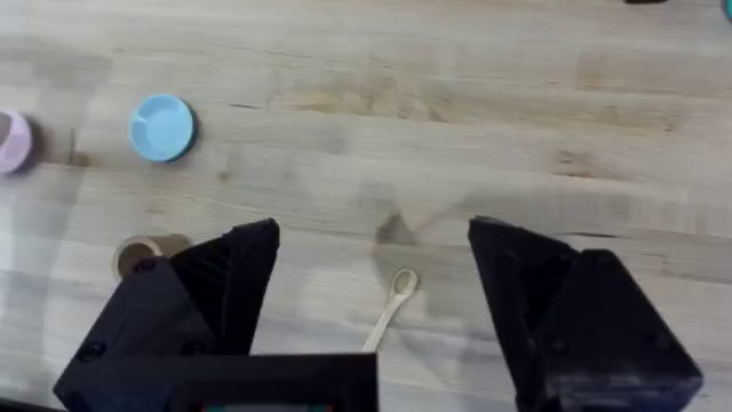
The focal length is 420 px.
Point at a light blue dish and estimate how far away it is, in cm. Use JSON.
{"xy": [161, 121], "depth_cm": 49.3}
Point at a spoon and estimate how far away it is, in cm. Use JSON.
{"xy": [403, 290], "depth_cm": 44.8}
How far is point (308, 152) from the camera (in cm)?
47.2
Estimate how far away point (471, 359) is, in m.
0.437
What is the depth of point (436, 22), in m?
0.463
